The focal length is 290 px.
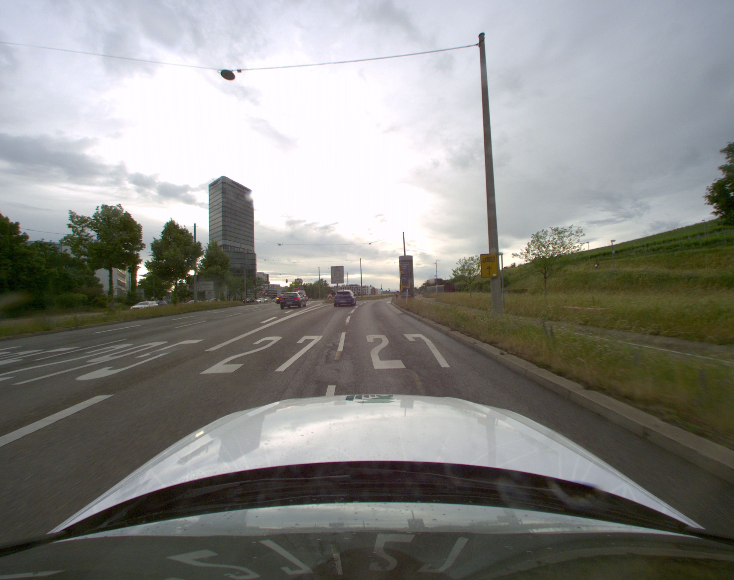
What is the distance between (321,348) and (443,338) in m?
3.64

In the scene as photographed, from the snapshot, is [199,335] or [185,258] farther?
[185,258]

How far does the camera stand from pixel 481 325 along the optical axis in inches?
317

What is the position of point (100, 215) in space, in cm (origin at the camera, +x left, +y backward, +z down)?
(1896, -2053, -523)

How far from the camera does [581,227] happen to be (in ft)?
65.2

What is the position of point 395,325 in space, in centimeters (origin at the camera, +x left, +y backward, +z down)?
(-120, -1203, 142)

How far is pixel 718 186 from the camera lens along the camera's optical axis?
945 centimetres

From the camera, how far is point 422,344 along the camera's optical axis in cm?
785

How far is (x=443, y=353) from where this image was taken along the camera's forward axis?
6852 mm

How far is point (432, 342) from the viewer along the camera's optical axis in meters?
8.16

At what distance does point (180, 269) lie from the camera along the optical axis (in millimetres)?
31617

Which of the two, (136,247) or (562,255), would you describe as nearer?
(562,255)

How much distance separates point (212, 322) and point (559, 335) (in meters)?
15.9

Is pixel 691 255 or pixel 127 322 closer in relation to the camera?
pixel 127 322

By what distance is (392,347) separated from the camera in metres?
7.45

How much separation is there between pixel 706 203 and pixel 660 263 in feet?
110

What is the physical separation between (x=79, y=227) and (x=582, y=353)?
28.6m

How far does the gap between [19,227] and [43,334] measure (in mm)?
39193

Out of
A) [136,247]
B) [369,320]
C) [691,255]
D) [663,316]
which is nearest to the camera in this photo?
[663,316]

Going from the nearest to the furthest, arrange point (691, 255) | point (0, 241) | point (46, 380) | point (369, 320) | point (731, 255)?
point (46, 380) < point (369, 320) < point (731, 255) < point (691, 255) < point (0, 241)

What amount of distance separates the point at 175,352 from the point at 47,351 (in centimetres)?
522

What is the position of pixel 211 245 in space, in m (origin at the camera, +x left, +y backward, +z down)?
(24.71, -45.89, -6.92)

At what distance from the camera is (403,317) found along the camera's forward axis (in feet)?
49.8
